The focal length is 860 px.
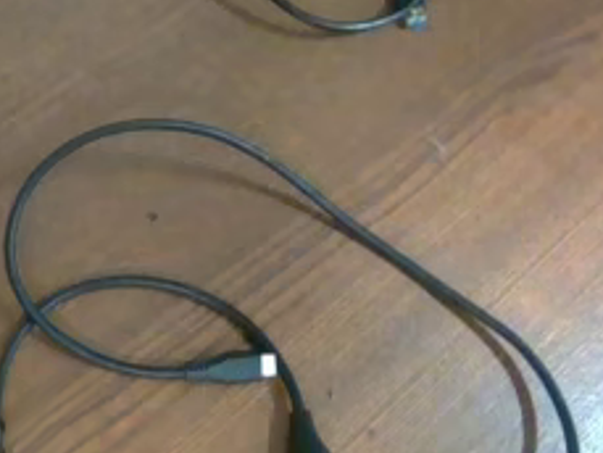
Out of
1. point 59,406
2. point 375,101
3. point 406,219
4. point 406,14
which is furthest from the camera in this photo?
point 406,14

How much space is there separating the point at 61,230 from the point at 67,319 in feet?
0.170

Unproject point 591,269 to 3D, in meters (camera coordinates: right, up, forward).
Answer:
(0.155, -0.025, 0.521)

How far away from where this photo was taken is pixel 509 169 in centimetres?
54.2

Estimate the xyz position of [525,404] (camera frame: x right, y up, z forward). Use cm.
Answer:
(11.0, -9.1, 46.8)

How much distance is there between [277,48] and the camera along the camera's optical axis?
0.544 m

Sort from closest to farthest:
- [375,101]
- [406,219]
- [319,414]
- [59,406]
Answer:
[59,406]
[319,414]
[406,219]
[375,101]

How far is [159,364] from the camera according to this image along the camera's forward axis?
421mm

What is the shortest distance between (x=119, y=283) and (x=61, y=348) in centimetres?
4.7

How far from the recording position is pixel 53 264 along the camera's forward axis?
17.00 inches

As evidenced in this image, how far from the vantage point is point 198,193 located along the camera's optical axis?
47.6 cm

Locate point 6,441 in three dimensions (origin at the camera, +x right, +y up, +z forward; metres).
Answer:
(-0.138, -0.101, 0.381)

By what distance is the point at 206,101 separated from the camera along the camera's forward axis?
0.509 metres

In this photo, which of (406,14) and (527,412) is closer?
(527,412)

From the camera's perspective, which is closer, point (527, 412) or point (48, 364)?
point (48, 364)

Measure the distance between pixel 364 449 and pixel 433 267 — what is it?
0.373 ft

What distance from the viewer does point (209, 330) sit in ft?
1.437

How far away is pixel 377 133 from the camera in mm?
530

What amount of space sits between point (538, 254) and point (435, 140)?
0.087m

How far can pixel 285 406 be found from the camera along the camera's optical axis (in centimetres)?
42.9

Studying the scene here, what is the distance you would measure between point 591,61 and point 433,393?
266 mm

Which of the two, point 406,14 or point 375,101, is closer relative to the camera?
point 375,101

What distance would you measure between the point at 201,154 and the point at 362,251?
0.341 feet
